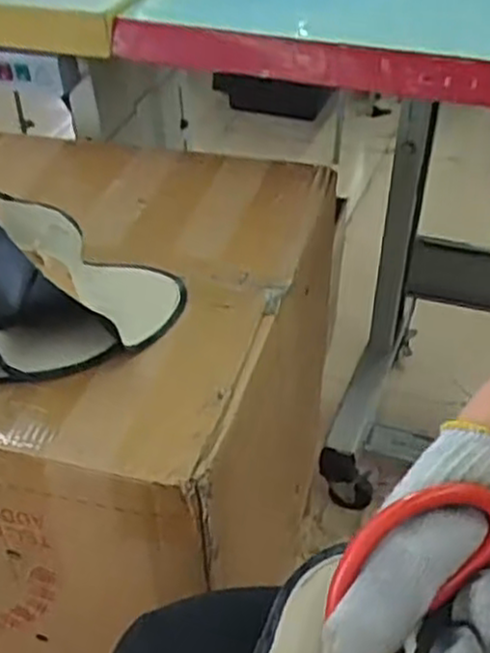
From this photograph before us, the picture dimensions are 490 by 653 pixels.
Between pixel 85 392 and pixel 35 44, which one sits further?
pixel 35 44

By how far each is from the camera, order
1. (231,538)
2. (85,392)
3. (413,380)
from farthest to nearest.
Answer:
(413,380), (231,538), (85,392)

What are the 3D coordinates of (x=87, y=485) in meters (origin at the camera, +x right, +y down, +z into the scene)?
(-0.120, 0.121, 0.554)

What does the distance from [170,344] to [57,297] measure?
0.109m

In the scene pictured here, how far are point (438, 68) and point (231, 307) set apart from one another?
0.968 feet

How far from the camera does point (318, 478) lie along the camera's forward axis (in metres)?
1.213

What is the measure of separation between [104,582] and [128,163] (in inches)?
18.47

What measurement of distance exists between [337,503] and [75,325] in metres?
0.757

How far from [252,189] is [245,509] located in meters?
0.541

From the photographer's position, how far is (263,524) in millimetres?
1197

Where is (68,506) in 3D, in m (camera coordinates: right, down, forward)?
(-0.140, 0.143, 0.576)

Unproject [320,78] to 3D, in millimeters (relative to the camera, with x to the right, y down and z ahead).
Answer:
(76, -249, 817)

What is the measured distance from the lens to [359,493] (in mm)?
1226

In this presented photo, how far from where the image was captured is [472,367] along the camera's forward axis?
4.704 ft

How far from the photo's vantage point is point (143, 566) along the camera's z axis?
61.3 cm

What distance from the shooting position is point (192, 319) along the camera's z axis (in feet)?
2.262

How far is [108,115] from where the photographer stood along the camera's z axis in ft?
4.438

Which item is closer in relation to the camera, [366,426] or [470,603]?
[470,603]

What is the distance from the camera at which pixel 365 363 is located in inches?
55.35

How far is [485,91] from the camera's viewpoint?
75.1cm

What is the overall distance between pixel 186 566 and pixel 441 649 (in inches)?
12.72

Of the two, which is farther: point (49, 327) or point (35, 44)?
point (35, 44)

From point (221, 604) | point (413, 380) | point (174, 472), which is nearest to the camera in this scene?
point (221, 604)
